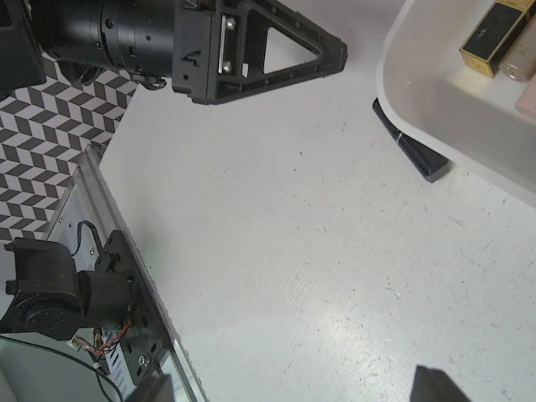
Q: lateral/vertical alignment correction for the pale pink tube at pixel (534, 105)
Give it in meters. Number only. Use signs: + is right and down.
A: 0.160, -0.023
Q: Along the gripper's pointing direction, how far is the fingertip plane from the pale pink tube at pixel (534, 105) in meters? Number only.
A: 0.161
